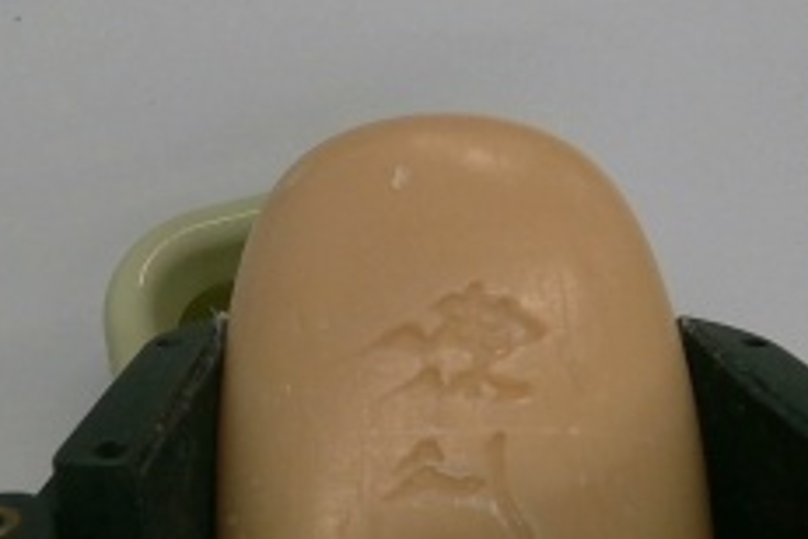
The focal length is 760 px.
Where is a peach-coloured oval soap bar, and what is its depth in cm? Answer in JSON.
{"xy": [466, 523], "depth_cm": 7.2}
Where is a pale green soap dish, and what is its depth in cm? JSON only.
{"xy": [176, 267], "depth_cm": 13.5}
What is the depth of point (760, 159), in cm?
18.6
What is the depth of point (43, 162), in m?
0.182
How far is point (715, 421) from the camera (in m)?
0.085
